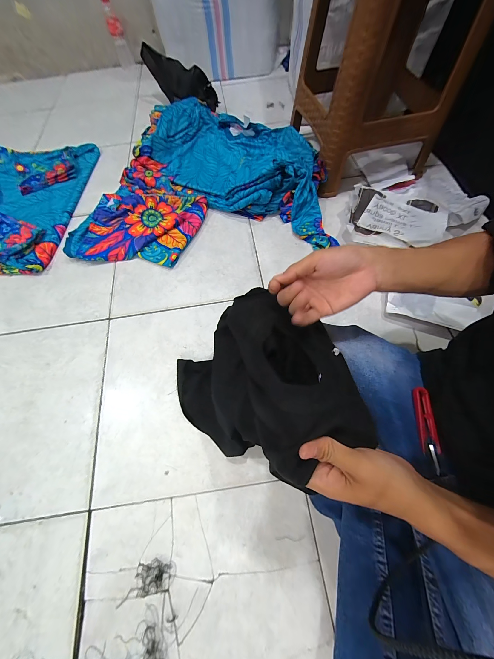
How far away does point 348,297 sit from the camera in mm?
296

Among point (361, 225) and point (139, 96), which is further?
point (139, 96)

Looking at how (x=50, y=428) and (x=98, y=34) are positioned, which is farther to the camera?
(x=98, y=34)

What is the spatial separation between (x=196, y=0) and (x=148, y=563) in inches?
66.05

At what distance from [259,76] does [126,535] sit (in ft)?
5.69

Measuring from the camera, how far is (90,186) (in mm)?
796

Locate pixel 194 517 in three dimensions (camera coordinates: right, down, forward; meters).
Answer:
(-0.097, 0.346, 0.429)

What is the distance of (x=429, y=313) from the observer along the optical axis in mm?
526

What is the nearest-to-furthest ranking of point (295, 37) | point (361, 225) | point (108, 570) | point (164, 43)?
1. point (108, 570)
2. point (361, 225)
3. point (295, 37)
4. point (164, 43)

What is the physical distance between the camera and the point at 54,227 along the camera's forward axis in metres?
0.70

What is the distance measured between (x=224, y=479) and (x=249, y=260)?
1.682 feet

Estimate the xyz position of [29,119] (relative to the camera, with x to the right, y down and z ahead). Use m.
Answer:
(-0.963, -0.930, 1.028)

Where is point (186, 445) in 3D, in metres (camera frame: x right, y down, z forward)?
(-0.121, 0.234, 0.467)

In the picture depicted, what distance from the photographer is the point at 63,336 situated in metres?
0.57

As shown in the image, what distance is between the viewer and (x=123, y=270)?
0.64 meters

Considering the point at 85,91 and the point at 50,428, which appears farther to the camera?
the point at 85,91

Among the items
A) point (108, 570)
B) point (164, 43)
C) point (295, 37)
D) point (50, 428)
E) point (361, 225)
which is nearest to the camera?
point (108, 570)

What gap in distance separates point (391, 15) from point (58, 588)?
1226mm

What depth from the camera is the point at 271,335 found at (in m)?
0.32

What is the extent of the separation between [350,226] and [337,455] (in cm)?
57.6

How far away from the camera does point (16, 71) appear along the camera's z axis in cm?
117.1

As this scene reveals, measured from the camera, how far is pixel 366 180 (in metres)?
0.74

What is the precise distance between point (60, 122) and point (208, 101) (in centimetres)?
73.7
